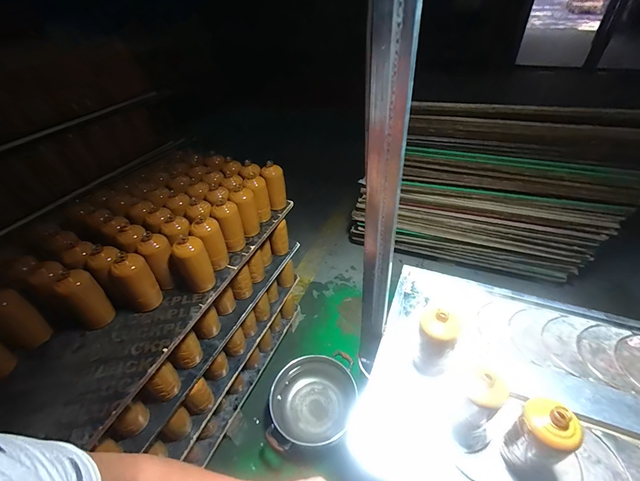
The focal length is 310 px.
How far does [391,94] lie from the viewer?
17.72 inches

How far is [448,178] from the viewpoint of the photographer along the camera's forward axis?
1536 millimetres

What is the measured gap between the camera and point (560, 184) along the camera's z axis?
4.513 feet

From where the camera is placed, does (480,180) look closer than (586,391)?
No

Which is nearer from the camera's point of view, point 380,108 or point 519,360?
point 380,108

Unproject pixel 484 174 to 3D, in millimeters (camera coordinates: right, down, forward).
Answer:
(777, -310, 1482)

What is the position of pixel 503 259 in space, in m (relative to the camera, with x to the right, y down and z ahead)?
(1.010, 0.103, 1.722)

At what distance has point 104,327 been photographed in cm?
82.9

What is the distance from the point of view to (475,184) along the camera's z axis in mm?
1521

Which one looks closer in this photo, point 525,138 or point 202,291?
point 202,291

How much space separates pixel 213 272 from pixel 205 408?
1.533 ft

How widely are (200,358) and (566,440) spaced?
899mm

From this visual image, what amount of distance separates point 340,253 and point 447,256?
64.4 centimetres

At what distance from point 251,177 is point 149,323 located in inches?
21.11

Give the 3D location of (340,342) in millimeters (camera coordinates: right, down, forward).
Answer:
(100, 505, 1547)

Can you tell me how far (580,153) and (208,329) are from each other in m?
1.592

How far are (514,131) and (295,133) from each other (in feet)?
3.055

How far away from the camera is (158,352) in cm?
77.3

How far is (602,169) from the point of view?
4.198ft

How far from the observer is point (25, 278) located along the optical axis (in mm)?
743

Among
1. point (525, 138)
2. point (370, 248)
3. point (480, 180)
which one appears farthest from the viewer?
point (480, 180)

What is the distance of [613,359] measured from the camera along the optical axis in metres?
0.727

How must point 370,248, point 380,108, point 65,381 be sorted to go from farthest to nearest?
point 65,381 → point 370,248 → point 380,108
